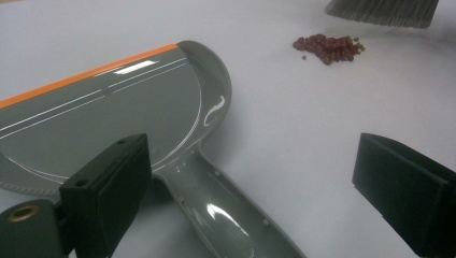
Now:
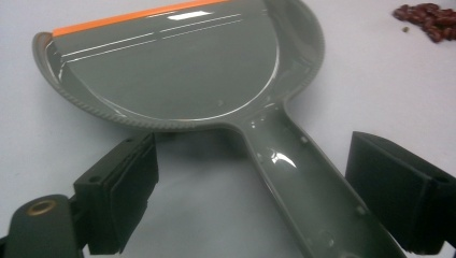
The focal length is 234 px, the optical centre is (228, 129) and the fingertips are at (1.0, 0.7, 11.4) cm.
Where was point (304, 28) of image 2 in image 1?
[217, 71]
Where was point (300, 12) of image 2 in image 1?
[213, 58]
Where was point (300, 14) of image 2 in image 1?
[214, 60]
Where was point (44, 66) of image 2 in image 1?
out of view
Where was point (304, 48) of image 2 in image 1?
[219, 90]
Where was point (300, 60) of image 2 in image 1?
[217, 101]
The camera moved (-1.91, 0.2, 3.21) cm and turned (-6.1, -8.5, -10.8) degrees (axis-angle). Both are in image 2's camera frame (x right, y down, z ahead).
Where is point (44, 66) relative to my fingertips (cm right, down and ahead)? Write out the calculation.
Match in image 1: out of view, so can't triangulate
Estimated depth ≈ 14.6 cm
Right of the camera = (x − centre x) × depth / focal length = (44 − 228) × 14.6 / 234 = -11.5 cm
Down from the camera = (y − centre y) × depth / focal length = (66 − 129) × 14.6 / 234 = -3.9 cm
From the fingertips = (right, down, depth) − fingertips = (-11.5, -3.9, 14.6) − (1.0, 0.7, 11.4) = (-12.5, -4.6, 3.2) cm
Would closing now pinch that exact spot? no
